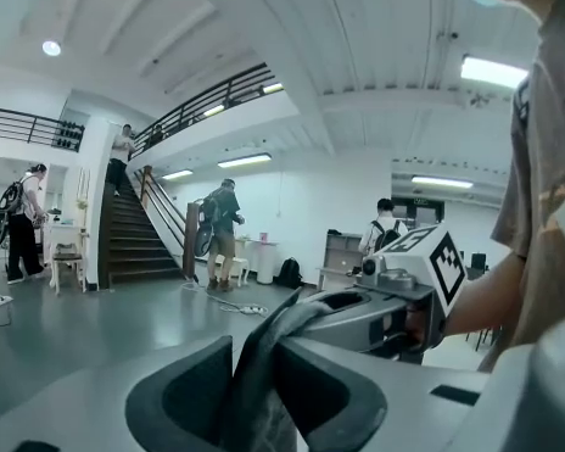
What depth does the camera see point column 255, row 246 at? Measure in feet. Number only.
11.3
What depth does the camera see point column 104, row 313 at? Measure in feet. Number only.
3.3
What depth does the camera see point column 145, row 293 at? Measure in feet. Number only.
5.5
